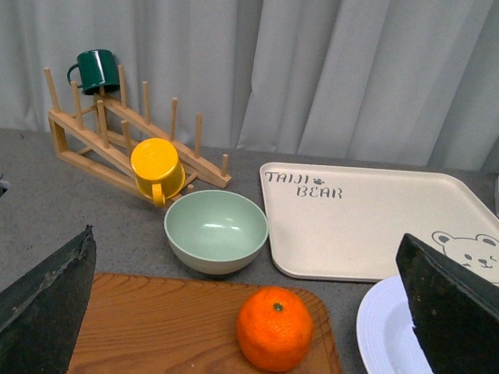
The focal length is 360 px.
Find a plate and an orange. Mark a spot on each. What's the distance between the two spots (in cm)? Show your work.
Plate: pixel (393, 354), depth: about 37.6 cm
Orange: pixel (274, 319), depth: about 33.3 cm
Gap in the image plane: about 14.3 cm
Depth gap = 37.6 - 33.3 = 4.3 cm
Straight-line distance = sqrt(gap in the image plane^2 + depth gap^2) = sqrt(14.3^2 + 4.3^2) = 14.9 cm
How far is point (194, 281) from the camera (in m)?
0.45
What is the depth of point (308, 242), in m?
0.53
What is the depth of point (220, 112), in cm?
70.8
